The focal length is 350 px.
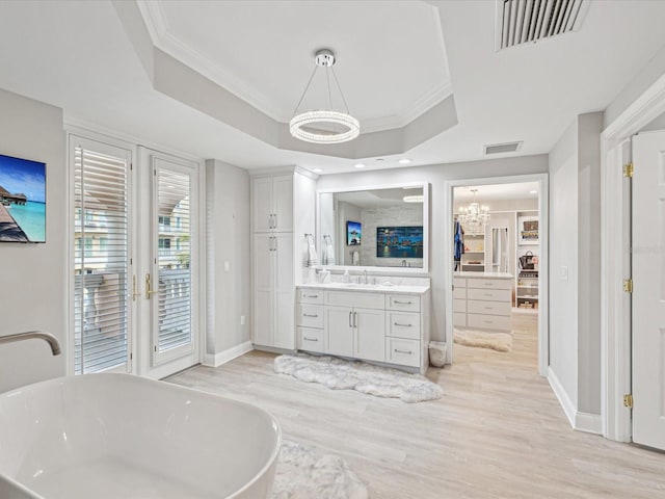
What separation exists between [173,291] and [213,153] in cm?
154

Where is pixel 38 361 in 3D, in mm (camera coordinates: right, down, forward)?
(-2015, 767, 2416)

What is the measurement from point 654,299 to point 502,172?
1999 millimetres

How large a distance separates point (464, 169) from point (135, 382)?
12.4ft

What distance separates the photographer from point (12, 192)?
228 centimetres

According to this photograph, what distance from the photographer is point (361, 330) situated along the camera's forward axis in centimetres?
403

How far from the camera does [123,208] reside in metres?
3.21

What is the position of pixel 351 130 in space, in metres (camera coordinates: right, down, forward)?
(0.14, -0.88, 2.61)

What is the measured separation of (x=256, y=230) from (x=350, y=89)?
2.29 meters

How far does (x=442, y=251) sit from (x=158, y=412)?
3244mm

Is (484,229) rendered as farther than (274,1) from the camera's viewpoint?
Yes

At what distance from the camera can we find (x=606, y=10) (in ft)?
4.93

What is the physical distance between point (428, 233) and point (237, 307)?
8.28 ft

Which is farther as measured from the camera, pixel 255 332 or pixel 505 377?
pixel 255 332

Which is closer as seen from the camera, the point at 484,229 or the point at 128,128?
the point at 128,128

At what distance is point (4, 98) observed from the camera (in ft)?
7.39

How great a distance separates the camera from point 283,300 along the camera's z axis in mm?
4449

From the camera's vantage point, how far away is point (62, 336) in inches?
103

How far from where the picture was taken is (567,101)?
2412 mm

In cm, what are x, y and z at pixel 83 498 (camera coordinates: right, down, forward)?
(-133, 133, 188)

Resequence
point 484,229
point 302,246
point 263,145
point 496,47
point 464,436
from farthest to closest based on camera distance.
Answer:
point 484,229 → point 302,246 → point 263,145 → point 464,436 → point 496,47

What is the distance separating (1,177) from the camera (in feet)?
7.29

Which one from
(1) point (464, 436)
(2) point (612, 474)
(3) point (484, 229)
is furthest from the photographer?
(3) point (484, 229)
